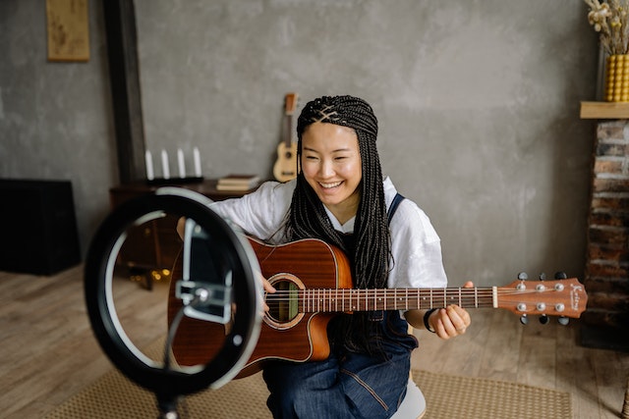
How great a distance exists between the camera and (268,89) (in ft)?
9.77

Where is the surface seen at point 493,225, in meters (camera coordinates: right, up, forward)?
(0.88, -0.08, 2.70)

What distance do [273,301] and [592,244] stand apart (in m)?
1.63

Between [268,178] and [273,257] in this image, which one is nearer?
[273,257]

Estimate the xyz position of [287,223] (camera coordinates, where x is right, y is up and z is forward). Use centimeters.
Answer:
(-7, -4, 152)

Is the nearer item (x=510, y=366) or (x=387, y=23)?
(x=510, y=366)

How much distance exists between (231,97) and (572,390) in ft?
7.13

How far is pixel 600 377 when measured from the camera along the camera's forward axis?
208 cm

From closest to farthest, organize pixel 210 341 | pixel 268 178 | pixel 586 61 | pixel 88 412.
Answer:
pixel 210 341 < pixel 88 412 < pixel 586 61 < pixel 268 178

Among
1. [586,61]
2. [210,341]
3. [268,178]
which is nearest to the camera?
[210,341]

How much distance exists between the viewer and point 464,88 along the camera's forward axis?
8.57 ft

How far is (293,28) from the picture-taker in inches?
112

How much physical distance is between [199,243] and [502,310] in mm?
2364

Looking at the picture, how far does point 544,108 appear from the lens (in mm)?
2502

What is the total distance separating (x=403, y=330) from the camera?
146 cm

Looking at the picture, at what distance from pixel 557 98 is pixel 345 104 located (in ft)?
5.07

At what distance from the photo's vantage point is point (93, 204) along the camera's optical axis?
362 centimetres

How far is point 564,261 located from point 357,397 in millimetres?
1745

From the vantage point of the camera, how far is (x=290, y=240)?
4.96ft

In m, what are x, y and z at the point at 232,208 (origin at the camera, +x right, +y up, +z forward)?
(-0.23, 0.00, 1.58)

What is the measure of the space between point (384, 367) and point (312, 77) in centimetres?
186

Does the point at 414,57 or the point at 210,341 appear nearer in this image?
the point at 210,341

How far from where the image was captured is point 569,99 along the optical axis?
8.05ft
